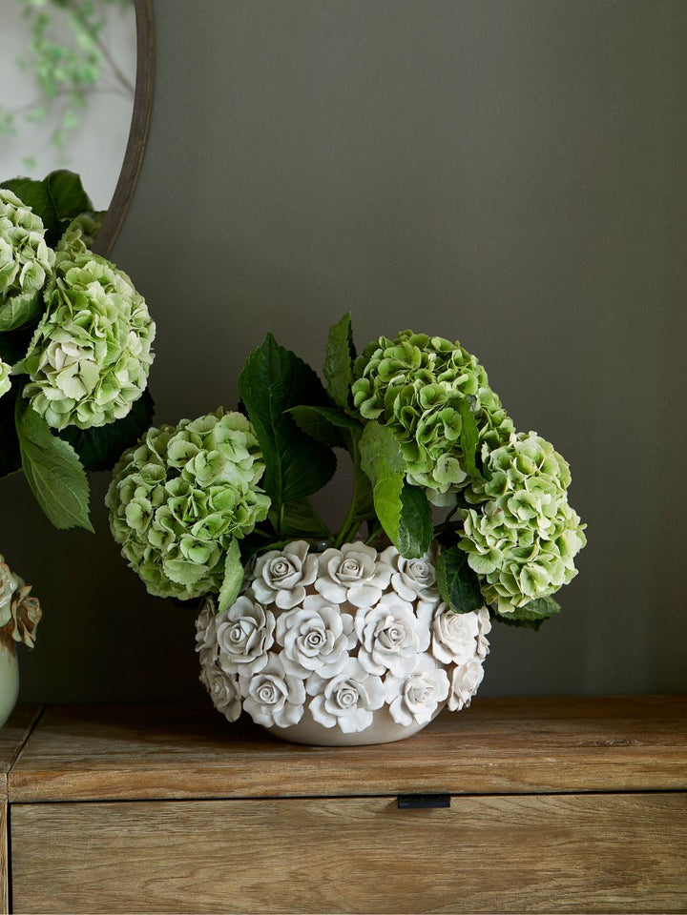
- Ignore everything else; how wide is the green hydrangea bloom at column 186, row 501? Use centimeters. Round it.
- approximately 12 cm
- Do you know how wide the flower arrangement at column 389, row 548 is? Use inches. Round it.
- approximately 15 in
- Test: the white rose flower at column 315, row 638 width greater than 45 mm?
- yes
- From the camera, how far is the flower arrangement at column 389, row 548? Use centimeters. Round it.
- approximately 115 cm
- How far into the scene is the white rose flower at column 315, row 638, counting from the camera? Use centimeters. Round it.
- approximately 110 cm
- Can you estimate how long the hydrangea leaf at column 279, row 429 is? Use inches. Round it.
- approximately 6 in
